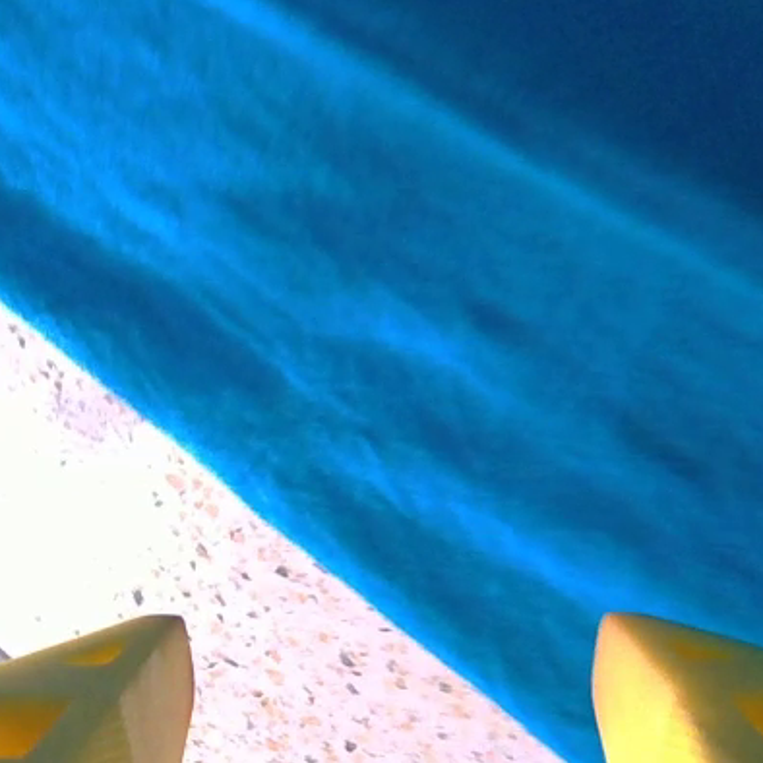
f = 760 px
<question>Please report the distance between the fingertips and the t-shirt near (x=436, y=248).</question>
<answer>57mm</answer>
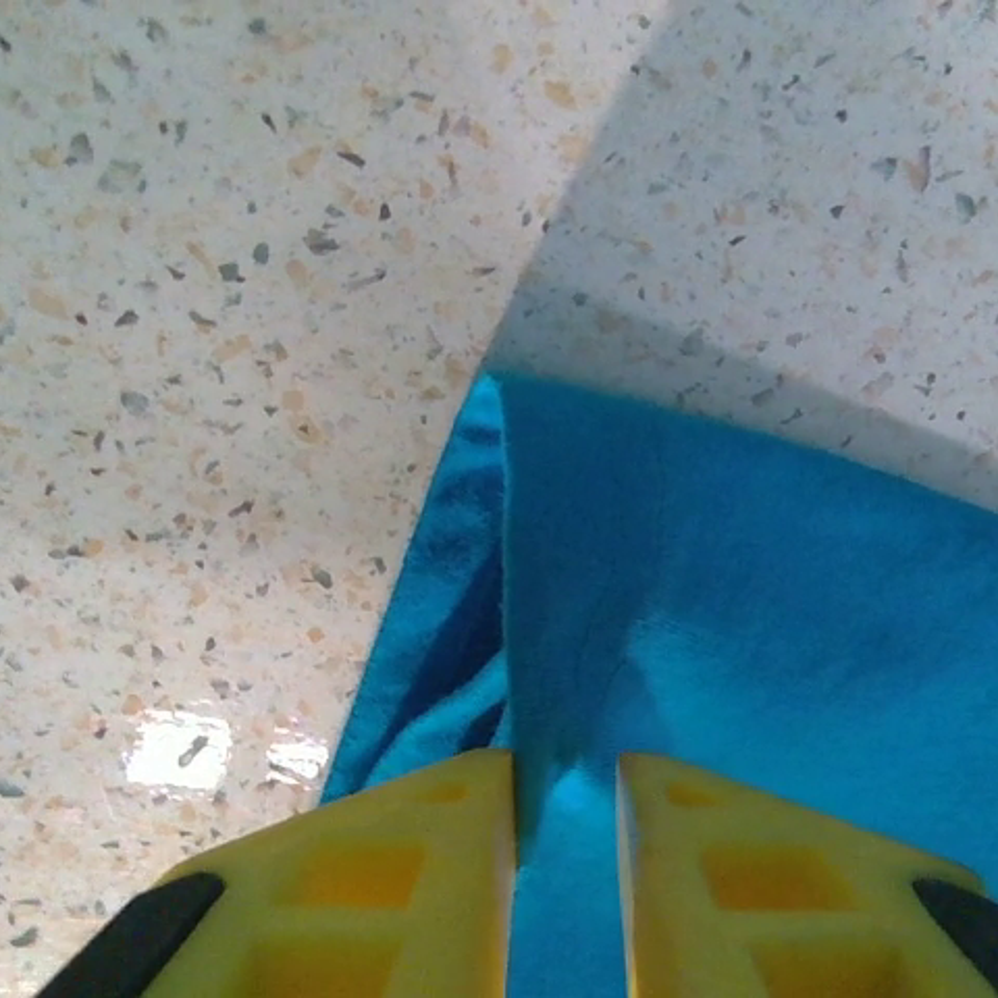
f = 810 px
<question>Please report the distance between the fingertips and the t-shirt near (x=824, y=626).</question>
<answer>58mm</answer>
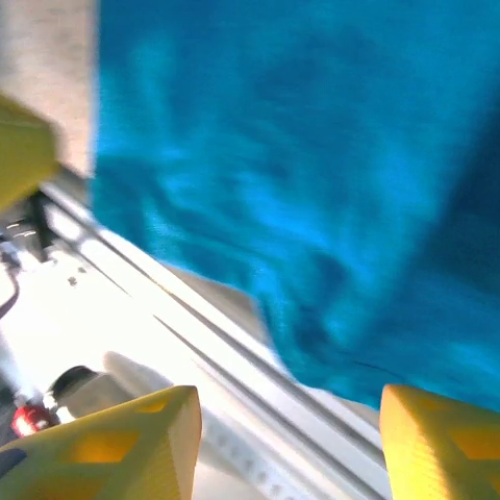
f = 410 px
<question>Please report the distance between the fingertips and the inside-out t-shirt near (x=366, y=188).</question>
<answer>59mm</answer>
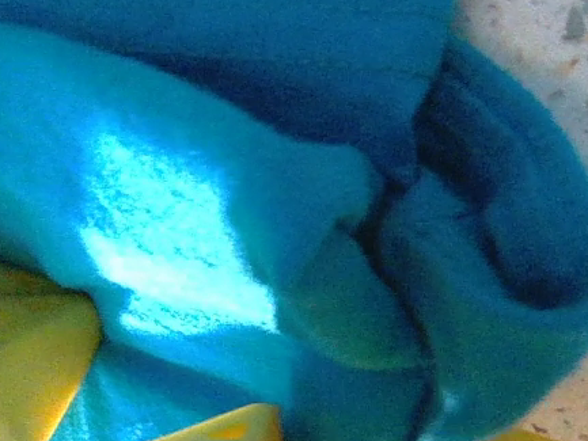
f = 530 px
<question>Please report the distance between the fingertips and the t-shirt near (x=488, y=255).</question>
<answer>42mm</answer>
